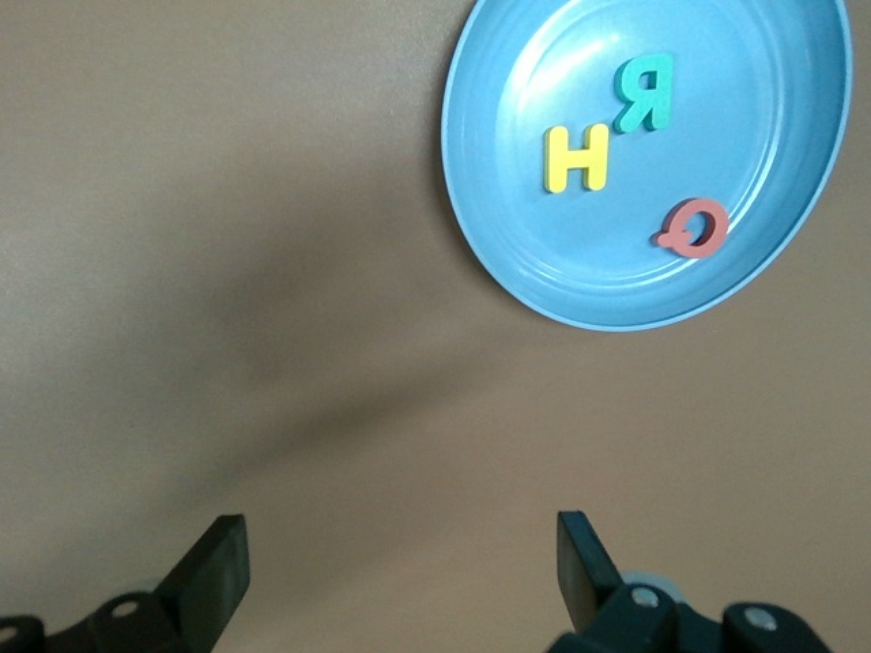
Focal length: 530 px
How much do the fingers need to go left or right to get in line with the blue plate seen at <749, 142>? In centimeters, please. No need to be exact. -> right 17 centimeters
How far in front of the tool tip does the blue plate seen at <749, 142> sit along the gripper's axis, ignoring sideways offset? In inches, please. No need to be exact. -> 5 inches
